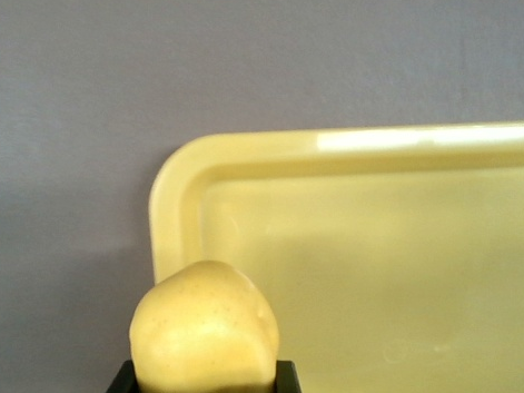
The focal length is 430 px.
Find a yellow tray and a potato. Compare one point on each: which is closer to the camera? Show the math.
Yellow tray: at (416, 256), depth ≈ 24.9 cm
Potato: at (204, 334), depth ≈ 12.9 cm
Compare the depths: 12.9 < 24.9
Answer: potato
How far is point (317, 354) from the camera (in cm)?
25.8
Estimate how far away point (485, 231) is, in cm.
24.8
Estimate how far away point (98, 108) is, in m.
0.227
